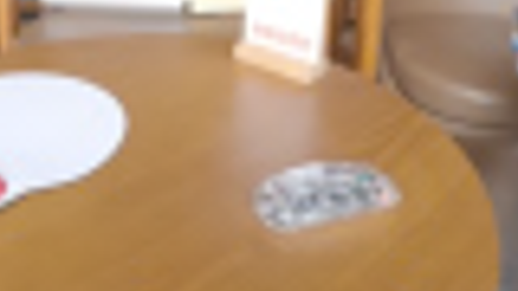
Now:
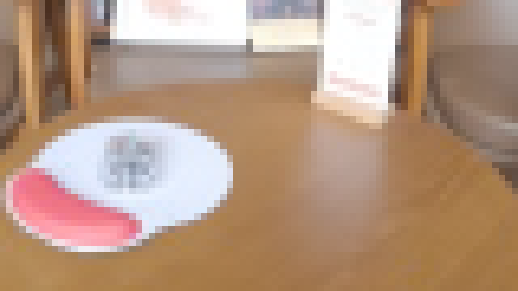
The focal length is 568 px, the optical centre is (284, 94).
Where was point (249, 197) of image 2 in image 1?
[139, 157]
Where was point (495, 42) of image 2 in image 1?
[459, 8]
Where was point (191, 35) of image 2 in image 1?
out of view
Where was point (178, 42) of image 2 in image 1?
[111, 3]
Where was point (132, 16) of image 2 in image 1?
out of view
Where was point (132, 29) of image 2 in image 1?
out of view
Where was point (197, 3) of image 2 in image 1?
out of view
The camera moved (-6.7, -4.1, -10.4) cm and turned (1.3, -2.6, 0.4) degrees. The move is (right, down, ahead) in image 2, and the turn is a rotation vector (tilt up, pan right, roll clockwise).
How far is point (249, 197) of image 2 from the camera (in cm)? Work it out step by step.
In image 1: (139, 157)
Lens distortion: small
With the camera's turn undone = (139, 157) rotated by (-1.3, 2.6, -0.4) degrees = (166, 170)
Parallax in x = 166 − 249 = -83 px
Pixels from centre = 166 − 284 = -118 px
Depth = (focal length × move right − pixels from centre × move ahead) ÷ parallax = (568 × (-6.7) − (-118) × (-10.4)) ÷ (-83) = (-3805.6 − 1227.2) ÷ (-83) = -5032.8 ÷ (-83) = 60.6 cm
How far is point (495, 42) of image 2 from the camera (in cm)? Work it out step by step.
In image 1: (459, 8)
Lens distortion: too large to triangulate
Depth by eye ≈ 136.0 cm
